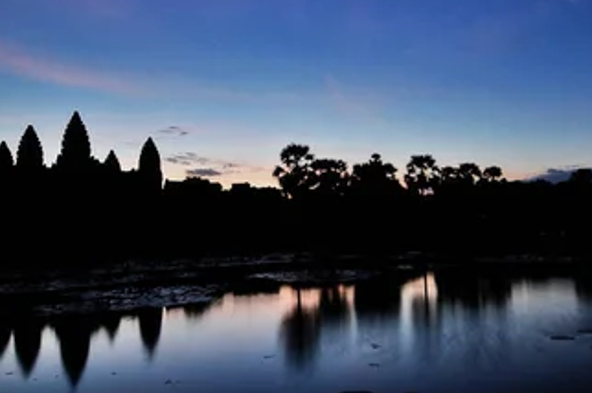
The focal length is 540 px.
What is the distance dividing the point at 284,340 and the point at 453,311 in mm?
11863

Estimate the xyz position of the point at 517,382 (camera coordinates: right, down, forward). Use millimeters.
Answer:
(7541, 6373, 17854)

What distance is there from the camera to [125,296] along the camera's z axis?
4344 centimetres

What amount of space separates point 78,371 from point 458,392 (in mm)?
14756

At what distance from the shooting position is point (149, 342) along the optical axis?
27.4 meters

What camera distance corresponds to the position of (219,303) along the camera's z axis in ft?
130

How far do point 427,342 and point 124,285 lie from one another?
34.3 m

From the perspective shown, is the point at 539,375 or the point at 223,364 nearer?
the point at 539,375

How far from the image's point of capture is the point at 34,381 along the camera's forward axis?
21.6 m

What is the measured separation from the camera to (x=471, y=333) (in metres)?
26.3

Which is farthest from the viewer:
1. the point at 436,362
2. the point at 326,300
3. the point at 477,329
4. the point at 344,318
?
the point at 326,300

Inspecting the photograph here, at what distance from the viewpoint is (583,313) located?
29.6 m

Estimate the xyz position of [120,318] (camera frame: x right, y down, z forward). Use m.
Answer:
(-10.46, 7.38, 34.08)

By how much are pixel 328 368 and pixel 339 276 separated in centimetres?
3596

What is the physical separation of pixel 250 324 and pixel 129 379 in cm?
1122

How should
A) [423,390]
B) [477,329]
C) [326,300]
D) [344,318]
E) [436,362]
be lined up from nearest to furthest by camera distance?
[423,390] < [436,362] < [477,329] < [344,318] < [326,300]

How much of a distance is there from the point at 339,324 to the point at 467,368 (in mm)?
11430

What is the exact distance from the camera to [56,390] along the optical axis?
20205mm

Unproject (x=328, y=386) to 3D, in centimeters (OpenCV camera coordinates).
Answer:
(115, 660, 1888)

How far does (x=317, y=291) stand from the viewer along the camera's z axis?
1805 inches

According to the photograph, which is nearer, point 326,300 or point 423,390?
point 423,390

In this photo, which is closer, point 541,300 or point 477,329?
point 477,329

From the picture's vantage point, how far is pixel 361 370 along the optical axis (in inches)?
827
